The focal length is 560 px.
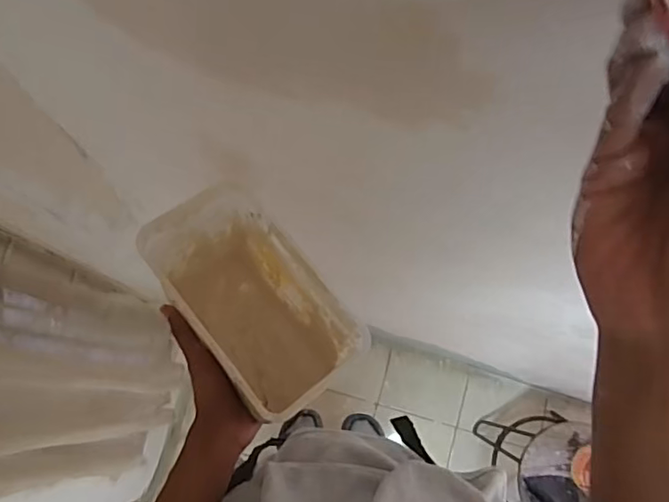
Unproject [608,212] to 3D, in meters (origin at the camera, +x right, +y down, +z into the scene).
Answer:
(0.122, -0.017, 0.249)

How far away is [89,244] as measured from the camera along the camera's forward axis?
39.86 inches

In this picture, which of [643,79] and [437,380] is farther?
[437,380]

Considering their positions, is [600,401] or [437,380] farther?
[437,380]

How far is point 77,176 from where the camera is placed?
2.992 ft

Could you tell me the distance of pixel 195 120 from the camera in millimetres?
655

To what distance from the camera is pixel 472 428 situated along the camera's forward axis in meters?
1.997

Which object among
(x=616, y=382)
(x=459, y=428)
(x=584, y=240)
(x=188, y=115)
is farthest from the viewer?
(x=459, y=428)

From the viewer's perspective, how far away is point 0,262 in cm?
78.7

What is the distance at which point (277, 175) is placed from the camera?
718 mm

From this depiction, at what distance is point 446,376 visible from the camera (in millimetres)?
2051

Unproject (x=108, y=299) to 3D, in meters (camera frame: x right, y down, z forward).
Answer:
(-0.464, 0.100, 1.149)

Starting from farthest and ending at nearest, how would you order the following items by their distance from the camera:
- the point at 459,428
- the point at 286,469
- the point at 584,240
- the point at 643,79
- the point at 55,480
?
the point at 459,428 > the point at 55,480 > the point at 286,469 > the point at 584,240 > the point at 643,79

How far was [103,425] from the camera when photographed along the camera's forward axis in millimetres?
1154

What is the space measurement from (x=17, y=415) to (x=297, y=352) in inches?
23.59

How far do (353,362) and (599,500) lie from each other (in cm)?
169.2

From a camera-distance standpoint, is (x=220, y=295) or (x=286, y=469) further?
(x=220, y=295)

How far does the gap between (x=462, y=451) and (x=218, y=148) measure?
1.643 metres

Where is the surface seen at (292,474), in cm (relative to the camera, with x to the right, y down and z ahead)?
(-3.6, 19.3, 48.1)

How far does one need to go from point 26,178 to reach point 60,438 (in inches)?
19.98

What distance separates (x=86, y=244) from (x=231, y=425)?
0.617 meters

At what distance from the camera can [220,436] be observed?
520mm

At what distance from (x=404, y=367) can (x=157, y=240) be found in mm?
1680
